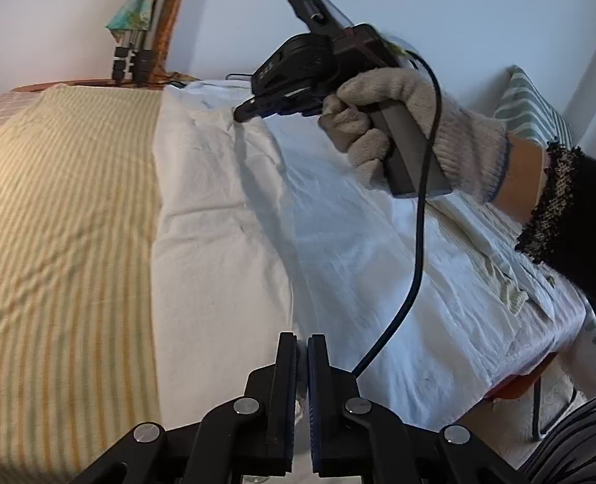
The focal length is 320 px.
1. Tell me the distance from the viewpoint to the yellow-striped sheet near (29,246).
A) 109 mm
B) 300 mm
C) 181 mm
C
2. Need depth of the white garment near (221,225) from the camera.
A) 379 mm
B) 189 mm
B
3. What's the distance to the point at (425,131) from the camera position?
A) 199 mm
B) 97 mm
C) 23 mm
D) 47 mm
A
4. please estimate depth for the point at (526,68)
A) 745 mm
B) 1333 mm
A
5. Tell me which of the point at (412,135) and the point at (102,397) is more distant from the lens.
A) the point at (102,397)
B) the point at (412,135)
B
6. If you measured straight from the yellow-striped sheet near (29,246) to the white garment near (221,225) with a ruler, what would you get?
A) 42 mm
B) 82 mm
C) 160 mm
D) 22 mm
C
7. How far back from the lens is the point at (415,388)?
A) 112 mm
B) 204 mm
B
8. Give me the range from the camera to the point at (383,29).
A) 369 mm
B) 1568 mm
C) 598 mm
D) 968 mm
C
